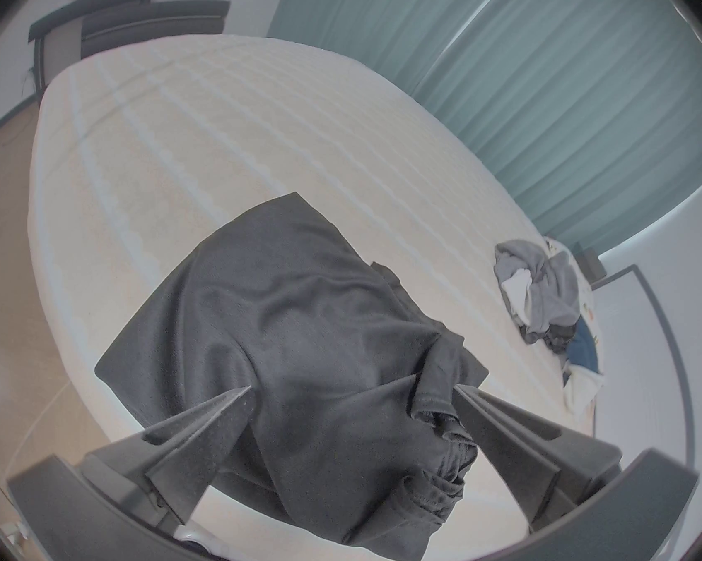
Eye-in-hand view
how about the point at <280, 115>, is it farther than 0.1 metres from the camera Yes
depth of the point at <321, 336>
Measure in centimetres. Close to 15.8 centimetres.
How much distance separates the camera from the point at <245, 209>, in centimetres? Maybe 19.1 centimetres.
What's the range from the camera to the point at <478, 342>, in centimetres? About 26.9 centimetres from the camera.
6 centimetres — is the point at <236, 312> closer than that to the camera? No
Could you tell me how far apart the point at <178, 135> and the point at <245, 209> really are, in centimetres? It's about 15.3 centimetres.
